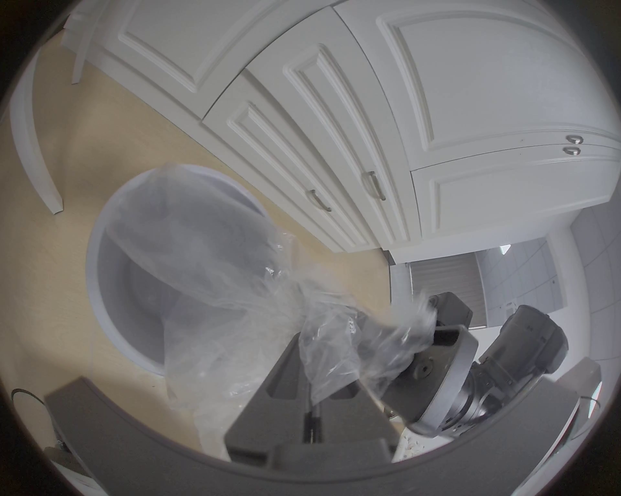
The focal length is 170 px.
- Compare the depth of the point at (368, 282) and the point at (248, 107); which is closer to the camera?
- the point at (248, 107)
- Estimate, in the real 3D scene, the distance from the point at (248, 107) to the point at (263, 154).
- 128 mm
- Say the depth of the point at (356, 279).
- 1131 mm
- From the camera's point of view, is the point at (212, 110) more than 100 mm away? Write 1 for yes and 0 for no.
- 1
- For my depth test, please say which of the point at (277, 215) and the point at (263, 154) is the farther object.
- the point at (277, 215)
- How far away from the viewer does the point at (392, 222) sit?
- 549 mm
